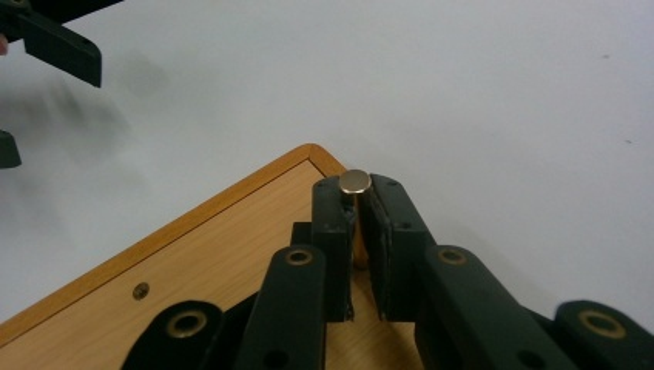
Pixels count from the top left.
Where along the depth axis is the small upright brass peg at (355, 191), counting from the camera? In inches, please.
The small upright brass peg at (355, 191) sits about 3.5 in away.
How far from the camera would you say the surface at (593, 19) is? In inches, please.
Its depth is about 8.3 in.
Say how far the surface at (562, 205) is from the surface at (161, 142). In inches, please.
Approximately 8.0 in.
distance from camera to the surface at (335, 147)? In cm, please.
Somewhere near 17.4 cm.
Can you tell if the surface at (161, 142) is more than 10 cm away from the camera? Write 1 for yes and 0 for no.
1
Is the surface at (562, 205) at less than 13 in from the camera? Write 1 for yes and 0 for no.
1
